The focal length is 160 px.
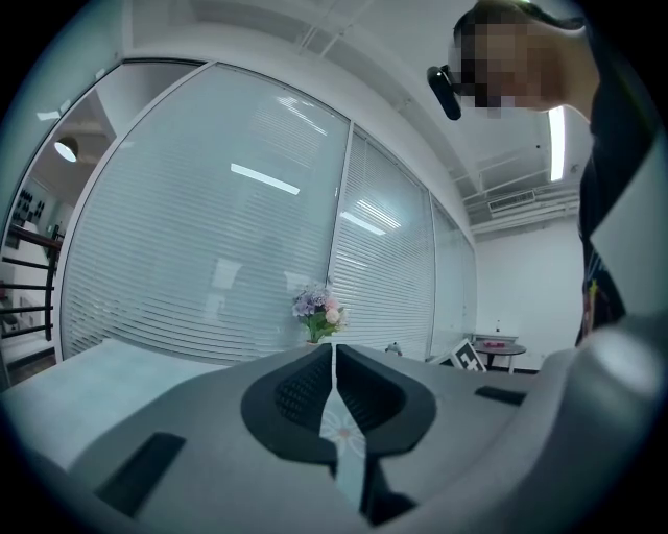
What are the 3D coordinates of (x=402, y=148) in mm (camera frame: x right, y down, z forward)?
(717, -1246, 1346)

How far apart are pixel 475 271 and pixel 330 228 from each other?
342.8cm

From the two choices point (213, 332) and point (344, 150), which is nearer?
point (213, 332)

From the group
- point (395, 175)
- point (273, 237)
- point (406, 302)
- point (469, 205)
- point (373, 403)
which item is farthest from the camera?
point (469, 205)

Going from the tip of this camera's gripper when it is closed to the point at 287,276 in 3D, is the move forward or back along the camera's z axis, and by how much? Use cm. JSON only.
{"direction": "forward", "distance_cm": 48.8}

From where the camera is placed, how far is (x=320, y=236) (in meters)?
0.699

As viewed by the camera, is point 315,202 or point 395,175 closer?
point 315,202

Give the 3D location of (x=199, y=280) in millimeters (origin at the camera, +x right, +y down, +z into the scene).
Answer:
(-442, 43, 426)

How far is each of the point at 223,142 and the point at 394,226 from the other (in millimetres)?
1077

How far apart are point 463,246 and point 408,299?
2062 mm

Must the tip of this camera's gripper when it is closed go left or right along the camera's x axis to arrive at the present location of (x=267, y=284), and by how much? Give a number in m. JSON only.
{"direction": "left", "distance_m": 0.253}

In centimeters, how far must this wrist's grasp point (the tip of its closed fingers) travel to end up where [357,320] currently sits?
70.3

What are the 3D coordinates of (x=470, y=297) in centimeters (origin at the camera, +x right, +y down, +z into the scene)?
(226.8, 51.5, 211.8)

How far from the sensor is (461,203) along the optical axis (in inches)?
100.12

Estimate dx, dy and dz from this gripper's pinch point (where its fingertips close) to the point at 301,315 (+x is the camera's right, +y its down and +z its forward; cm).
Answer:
(-11.3, 10.2, 37.3)

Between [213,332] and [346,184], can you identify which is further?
[346,184]

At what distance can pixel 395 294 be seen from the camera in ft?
3.156

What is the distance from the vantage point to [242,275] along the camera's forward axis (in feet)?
1.669

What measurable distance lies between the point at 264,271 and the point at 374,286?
57.8 cm

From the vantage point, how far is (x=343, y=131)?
34.93 inches

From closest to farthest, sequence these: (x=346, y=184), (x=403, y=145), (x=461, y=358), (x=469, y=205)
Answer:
(x=461, y=358) → (x=346, y=184) → (x=403, y=145) → (x=469, y=205)

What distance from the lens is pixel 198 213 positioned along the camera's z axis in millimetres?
434

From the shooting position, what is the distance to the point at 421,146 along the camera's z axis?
171.8cm

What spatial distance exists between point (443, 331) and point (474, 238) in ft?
9.094

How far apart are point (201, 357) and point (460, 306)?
2580 mm

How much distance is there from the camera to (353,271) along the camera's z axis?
0.785 m

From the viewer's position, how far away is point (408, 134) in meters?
1.562
